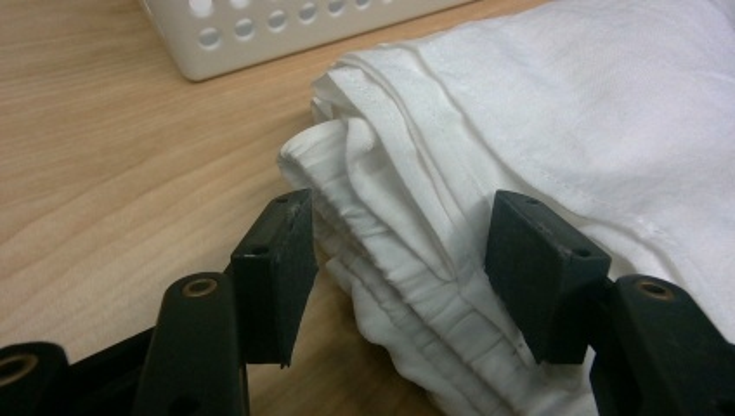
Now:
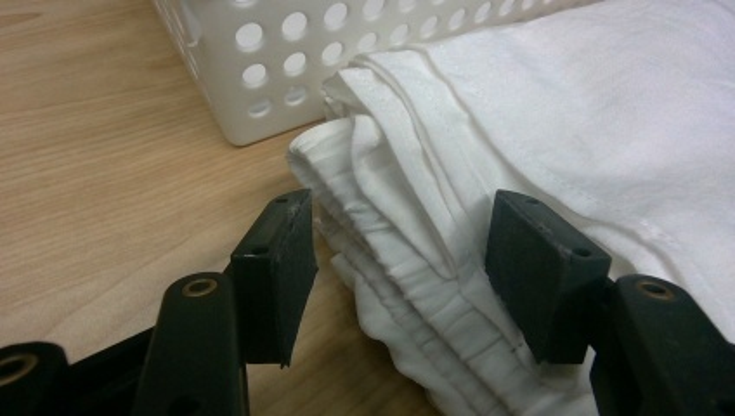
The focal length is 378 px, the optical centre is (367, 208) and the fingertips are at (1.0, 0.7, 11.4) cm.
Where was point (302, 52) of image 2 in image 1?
out of view
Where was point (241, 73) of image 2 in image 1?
[189, 2]
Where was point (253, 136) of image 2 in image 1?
[209, 71]
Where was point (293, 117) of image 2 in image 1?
[246, 53]
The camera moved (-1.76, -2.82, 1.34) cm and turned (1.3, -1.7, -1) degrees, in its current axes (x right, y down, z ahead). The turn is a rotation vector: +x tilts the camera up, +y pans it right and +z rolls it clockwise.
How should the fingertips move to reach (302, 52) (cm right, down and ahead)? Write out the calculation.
Same point in image 1: out of view, so can't triangulate
Depth by eye ≈ 13.0 cm
Right of the camera = (x − centre x) × depth / focal length = (302 − 367) × 13.0 / 378 = -2.2 cm
Down from the camera = (y − centre y) × depth / focal length = (52 − 208) × 13.0 / 378 = -5.4 cm
Offset = (right, down, depth) − fingertips = (-2.2, -5.4, 13.0) − (1.0, 0.7, 11.4) = (-3.2, -6.1, 1.6) cm
Is that point where the fingertips would close? no
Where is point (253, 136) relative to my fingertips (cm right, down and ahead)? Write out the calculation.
Same point in image 1: (209, 71)
Lens distortion: small
Corrected for the turn = (209, 71) rotated by (-1.3, 1.7, 1) degrees = (225, 80)
Disparity in y = 80 − 136 = -56 px
Pixels from centre = 80 − 208 = -128 px
Depth = (focal length × move down − pixels from centre × move ahead) / disparity = (378 × (-2.82) − (-128) × 1.34) / (-56) = (-1065.96 − (-171.52)) / (-56) = -894.44 / (-56) = 16.0 cm
Right of the camera = (x − centre x) × depth / focal length = (253 − 367) × 16.0 / 378 = -4.8 cm
Down from the camera = (y − centre y) × depth / focal length = (136 − 208) × 16.0 / 378 = -3.0 cm
Offset = (right, down, depth) − fingertips = (-4.8, -3.0, 16.0) − (1.0, 0.7, 11.4) = (-5.8, -3.7, 4.6) cm
Is that point where the fingertips would close? no
